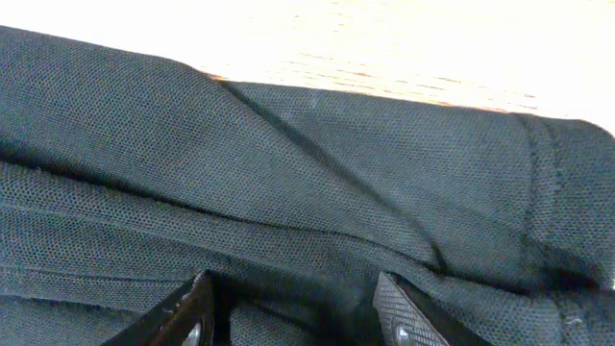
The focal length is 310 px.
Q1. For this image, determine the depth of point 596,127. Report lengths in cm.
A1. 9.1 centimeters

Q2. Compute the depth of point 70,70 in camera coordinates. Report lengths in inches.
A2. 3.8 inches

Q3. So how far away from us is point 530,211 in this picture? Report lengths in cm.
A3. 8.9 centimeters

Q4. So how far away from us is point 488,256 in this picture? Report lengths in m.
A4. 0.093 meters

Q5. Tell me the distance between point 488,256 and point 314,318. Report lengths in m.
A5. 0.056 meters

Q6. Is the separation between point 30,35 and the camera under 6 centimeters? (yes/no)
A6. No

